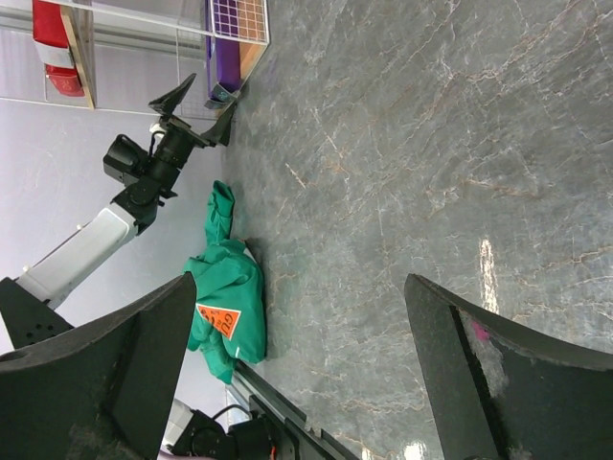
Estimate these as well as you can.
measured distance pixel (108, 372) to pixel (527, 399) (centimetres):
9
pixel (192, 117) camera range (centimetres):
85
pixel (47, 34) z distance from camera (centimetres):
46
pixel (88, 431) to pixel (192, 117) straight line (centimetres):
86
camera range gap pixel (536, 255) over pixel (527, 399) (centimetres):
14
